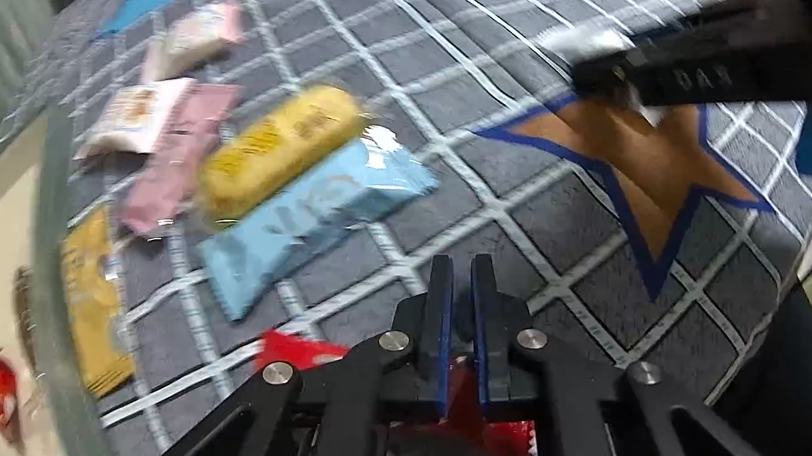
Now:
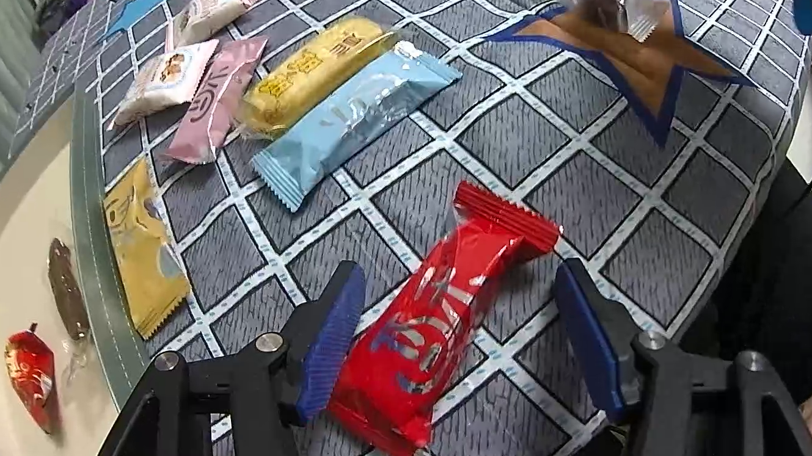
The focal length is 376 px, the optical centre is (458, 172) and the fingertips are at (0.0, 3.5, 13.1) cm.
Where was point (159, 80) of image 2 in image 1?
[124, 120]
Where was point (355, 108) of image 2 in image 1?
[303, 216]
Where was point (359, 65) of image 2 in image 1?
[321, 154]
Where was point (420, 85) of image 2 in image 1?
[383, 194]
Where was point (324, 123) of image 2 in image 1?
[269, 229]
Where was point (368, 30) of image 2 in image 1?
[339, 106]
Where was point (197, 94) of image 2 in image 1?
[158, 147]
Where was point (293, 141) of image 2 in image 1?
[238, 241]
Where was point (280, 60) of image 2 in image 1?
[245, 122]
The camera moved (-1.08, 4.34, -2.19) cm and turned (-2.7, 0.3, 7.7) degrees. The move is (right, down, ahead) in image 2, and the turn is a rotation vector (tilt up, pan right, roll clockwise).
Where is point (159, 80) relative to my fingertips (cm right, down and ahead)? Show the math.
In image 1: (124, 120)
Lens distortion: too large to triangulate
Estimated depth ≈ 16.5 cm
Right of the camera ≈ -17.7 cm
Down from the camera ≈ -5.4 cm
Offset = (right, down, depth) − fingertips = (-17.7, -5.4, 16.5) − (0.0, 3.5, 13.1) = (-17.7, -8.9, 3.4) cm
Between the fingers? no
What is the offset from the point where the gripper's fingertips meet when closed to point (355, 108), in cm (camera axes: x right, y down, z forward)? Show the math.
In image 1: (303, 216)
Lens distortion: small
Corrected for the turn = (303, 216) rotated by (2.7, -0.3, -7.7) degrees = (308, 219)
Shift in y = 219 − 108 = 111 px
Pixels from centre = 219 − 172 = 47 px
Depth = (focal length × move down − pixels from centre × move ahead) / shift = (376 × 4.34 − 47 × (-2.19)) / 111 = (1631.84 − (-102.93)) / 111 = 1734.77 / 111 = 15.6 cm
Right of the camera ≈ -4.5 cm
Down from the camera ≈ -2.7 cm
Offset = (right, down, depth) − fingertips = (-4.5, -2.7, 15.6) − (0.0, 3.5, 13.1) = (-4.5, -6.2, 2.5) cm
Between the fingers? no
